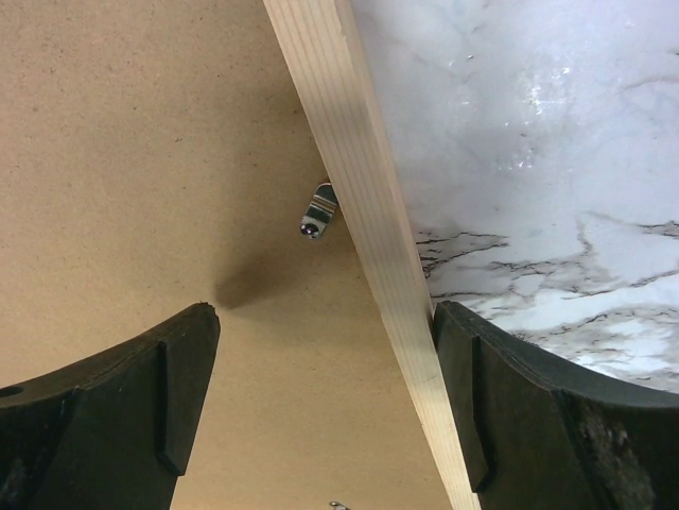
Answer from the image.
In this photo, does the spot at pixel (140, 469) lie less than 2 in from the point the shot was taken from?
no
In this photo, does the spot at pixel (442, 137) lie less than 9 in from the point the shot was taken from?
yes
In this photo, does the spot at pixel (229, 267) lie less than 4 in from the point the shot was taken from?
no
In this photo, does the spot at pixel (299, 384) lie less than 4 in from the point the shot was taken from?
no
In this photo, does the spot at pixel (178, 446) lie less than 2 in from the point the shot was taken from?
no
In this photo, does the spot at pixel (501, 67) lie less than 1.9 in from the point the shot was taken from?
no
